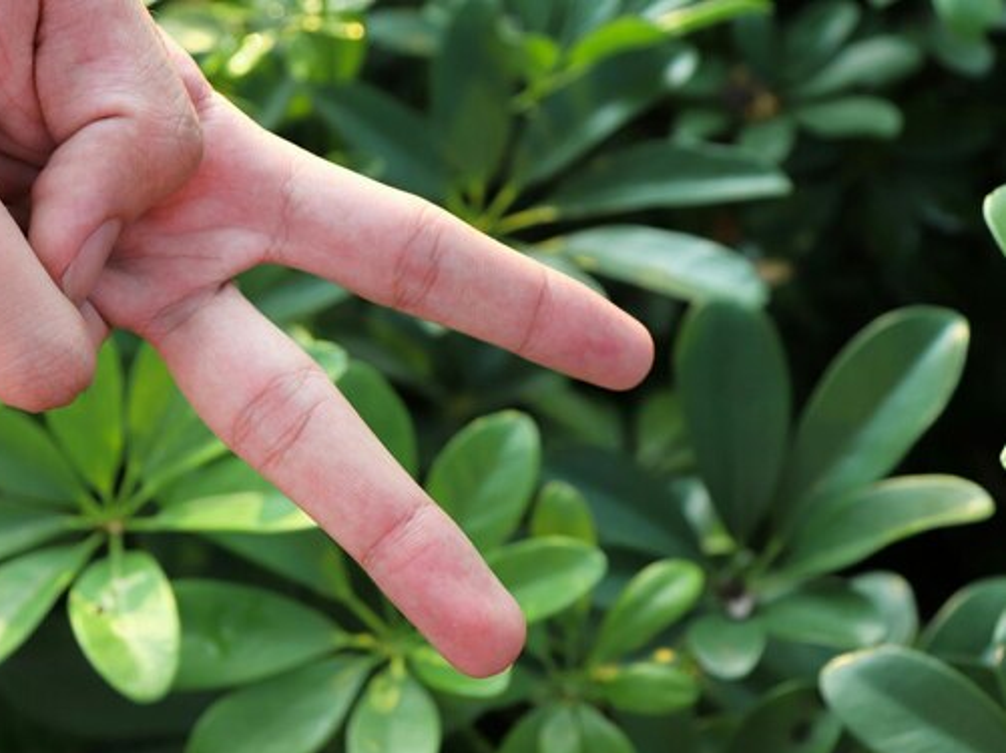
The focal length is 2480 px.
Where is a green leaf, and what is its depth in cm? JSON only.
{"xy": [665, 181], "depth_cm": 70.8}
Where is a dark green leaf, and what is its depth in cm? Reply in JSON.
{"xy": [735, 408], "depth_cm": 65.6}
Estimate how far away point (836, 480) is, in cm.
63.2
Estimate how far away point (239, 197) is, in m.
0.488
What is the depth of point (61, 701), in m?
0.638
